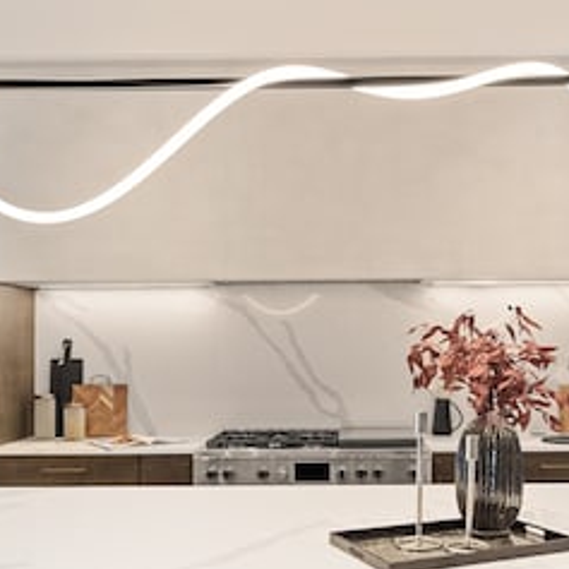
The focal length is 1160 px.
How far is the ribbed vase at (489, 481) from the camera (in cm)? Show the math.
Endpoints: (491, 411), (490, 536)
True size ≈ 24.3 cm
Size in pixels = √((491 - 490)² + (536 - 411)²) = 125 px
Depth = focal length · true size / size in pixels = 1160 · 24.3 / 125 = 225.5 cm
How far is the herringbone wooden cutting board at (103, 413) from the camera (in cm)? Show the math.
Endpoints: (70, 404), (128, 404)
True size ≈ 24.0 cm
Size in pixels = 128 - 70 = 58 px
Depth = focal length · true size / size in pixels = 1160 · 24.0 / 58 = 480.0 cm
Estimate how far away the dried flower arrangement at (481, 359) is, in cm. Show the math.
Endpoints: (405, 363), (556, 363)
True size ≈ 29.6 cm
Size in pixels = 556 - 405 = 151 px
Depth = focal length · true size / size in pixels = 1160 · 29.6 / 151 = 227.4 cm
